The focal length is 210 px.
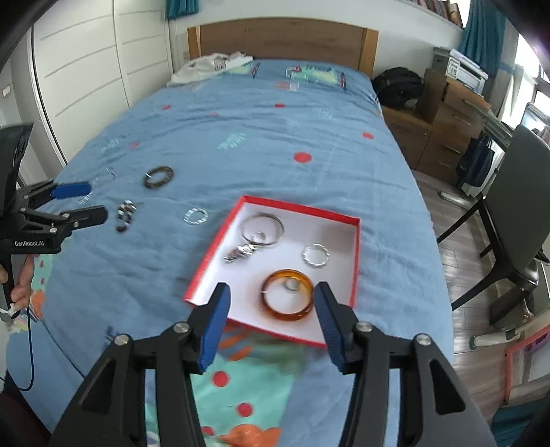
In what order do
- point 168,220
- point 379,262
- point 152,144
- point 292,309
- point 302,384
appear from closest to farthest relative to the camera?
point 302,384 < point 292,309 < point 379,262 < point 168,220 < point 152,144

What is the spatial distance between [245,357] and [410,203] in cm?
45.8

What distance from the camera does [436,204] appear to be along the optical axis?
113.4 centimetres

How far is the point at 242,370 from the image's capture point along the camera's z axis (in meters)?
0.217

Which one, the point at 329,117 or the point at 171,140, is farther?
the point at 329,117

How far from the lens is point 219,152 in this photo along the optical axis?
499mm

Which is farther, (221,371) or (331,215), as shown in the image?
(331,215)

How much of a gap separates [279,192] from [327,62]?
1.361 m

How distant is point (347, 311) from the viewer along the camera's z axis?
9.1cm

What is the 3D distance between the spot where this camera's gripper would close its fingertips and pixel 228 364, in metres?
0.167

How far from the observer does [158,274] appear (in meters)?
0.292

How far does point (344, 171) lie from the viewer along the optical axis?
457 mm

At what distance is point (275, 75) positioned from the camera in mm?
1036

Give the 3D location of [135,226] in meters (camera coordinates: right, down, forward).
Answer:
(-0.266, -0.010, 0.351)

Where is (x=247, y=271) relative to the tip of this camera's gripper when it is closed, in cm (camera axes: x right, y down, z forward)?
(-3.7, 2.2, 17.8)

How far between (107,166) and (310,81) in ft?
3.666

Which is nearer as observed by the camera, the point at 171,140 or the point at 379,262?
the point at 379,262

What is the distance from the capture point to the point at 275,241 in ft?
1.107

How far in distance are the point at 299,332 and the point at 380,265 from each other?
0.166 m

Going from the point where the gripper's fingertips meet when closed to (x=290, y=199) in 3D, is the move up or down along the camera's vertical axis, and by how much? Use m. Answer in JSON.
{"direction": "up", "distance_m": 0.096}

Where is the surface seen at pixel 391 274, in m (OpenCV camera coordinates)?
(0.190, 0.068, 0.294)

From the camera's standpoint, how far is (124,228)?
1.141 feet

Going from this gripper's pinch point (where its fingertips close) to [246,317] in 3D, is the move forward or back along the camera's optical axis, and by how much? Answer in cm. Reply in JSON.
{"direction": "forward", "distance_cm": 13.3}

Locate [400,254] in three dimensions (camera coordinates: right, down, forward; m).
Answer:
(0.226, 0.041, 0.318)

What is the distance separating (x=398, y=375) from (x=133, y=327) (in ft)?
1.261

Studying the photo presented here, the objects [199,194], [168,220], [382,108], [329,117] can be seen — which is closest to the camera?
[168,220]

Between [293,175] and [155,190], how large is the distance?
0.307 m
